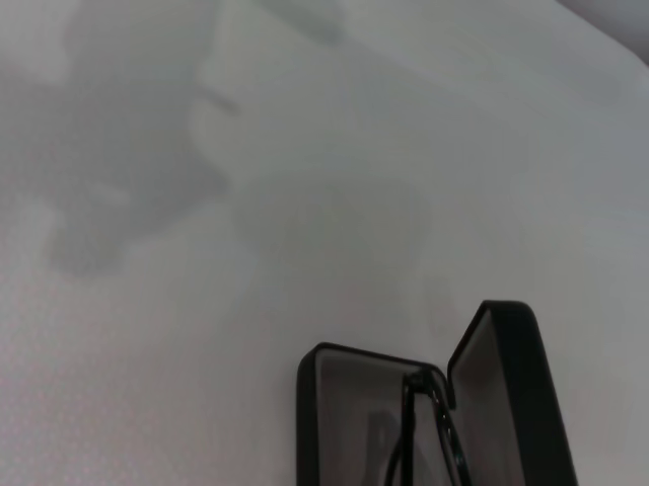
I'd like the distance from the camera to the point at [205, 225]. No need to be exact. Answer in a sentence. The distance from the camera to the point at [205, 225] is 275mm.
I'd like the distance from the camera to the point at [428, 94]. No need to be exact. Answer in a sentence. The distance from the camera to the point at [428, 94] is 426mm.
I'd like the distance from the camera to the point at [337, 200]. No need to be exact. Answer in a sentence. The distance from the camera to the point at [337, 200] is 327mm.
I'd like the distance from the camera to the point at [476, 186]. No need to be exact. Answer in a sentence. The distance from the camera to the point at [476, 186] is 401mm.
